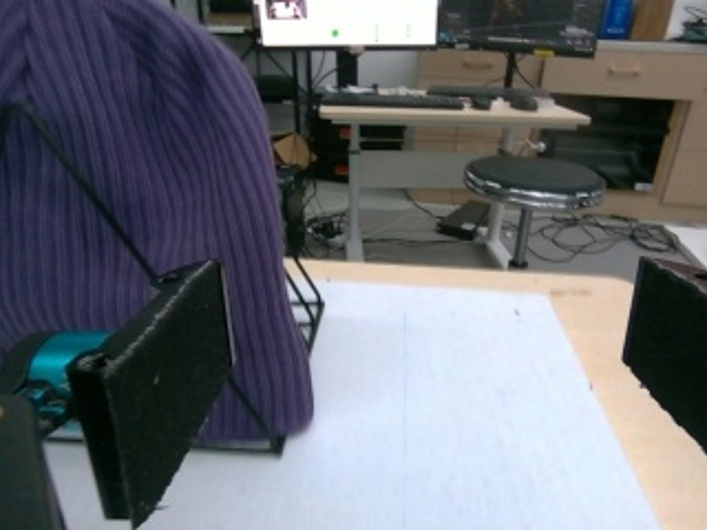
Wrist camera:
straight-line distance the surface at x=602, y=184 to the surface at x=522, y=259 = 26 centimetres
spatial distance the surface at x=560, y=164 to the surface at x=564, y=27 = 67 centimetres
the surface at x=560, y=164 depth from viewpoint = 114 centimetres
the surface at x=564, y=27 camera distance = 152 centimetres
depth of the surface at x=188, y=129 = 23 centimetres
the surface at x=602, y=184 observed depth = 101 centimetres
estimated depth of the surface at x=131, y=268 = 23 centimetres
